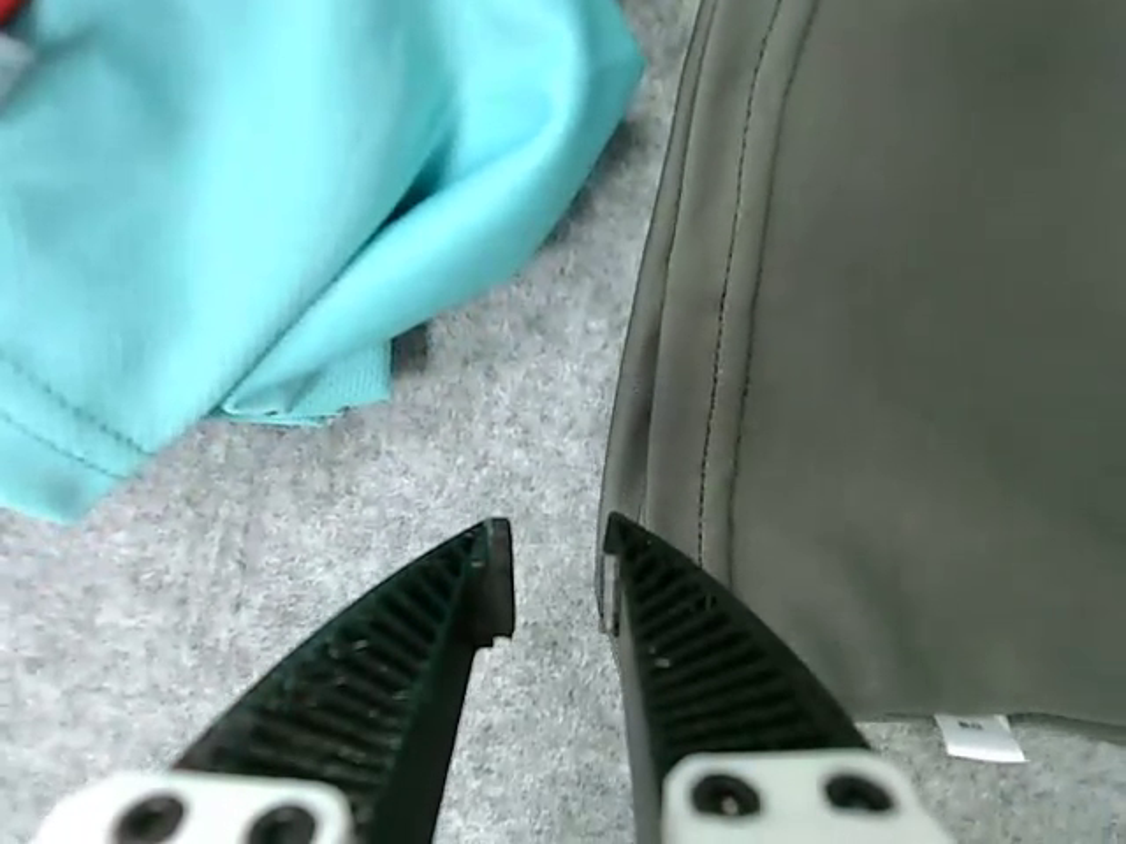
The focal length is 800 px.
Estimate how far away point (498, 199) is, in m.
0.13
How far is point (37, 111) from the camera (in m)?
0.10
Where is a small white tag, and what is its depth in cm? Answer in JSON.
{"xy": [980, 735], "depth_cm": 18.2}
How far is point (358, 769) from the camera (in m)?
0.08
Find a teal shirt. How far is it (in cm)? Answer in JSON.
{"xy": [264, 194], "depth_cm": 11.5}
